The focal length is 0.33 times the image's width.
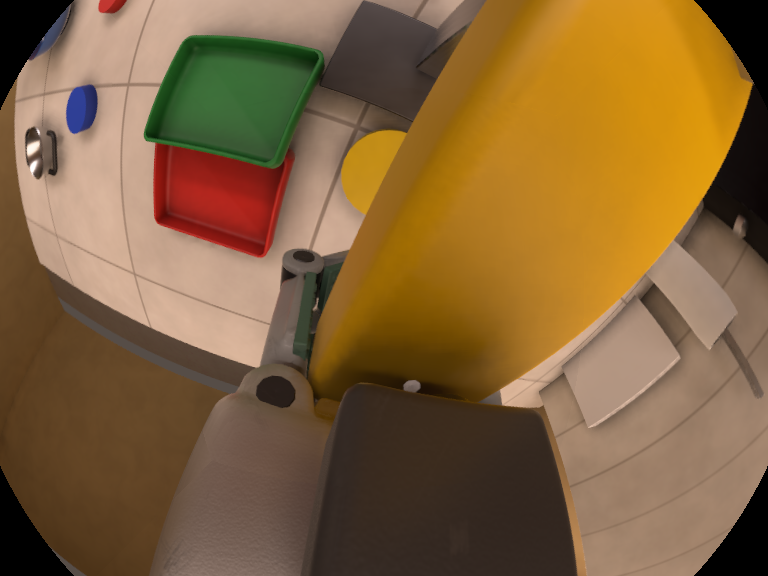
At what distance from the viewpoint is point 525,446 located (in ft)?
0.084

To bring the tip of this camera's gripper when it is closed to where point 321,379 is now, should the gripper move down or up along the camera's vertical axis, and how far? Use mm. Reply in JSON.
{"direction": "down", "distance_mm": 16}

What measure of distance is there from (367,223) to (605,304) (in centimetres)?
4.5

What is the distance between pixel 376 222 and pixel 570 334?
40mm

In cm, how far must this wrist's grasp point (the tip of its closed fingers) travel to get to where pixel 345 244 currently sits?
16.3

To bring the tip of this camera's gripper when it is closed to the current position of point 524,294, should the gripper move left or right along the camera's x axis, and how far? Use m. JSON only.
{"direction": "right", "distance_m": 0.016}

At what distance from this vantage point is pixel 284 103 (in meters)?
0.167

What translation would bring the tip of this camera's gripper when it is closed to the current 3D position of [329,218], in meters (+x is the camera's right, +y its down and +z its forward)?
(-0.061, -0.077, 0.126)

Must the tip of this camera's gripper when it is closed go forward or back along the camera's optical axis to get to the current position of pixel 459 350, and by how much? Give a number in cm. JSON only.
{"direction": "back", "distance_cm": 9.6}

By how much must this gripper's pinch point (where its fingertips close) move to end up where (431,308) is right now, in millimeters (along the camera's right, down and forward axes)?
(4, 0, -104)

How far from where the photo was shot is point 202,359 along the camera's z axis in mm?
2027

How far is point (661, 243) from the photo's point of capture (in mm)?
23

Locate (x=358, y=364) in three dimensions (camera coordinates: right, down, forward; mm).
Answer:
(-4, 13, 42)

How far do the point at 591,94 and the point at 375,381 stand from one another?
0.054m

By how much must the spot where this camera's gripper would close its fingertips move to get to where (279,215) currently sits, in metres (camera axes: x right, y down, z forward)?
(-0.116, -0.082, 0.119)

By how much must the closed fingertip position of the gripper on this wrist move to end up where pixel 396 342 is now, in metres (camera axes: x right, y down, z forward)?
(-0.001, 0.006, -0.099)

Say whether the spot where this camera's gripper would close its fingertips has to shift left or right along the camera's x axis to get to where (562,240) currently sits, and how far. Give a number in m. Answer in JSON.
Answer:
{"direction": "right", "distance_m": 0.018}

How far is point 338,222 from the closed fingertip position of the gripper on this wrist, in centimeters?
15.7

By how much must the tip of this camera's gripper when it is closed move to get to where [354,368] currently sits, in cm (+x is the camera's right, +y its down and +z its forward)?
(-0.8, 1.2, -9.3)

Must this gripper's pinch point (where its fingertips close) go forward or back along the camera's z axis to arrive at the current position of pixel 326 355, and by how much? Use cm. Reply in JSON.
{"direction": "back", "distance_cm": 9.2}
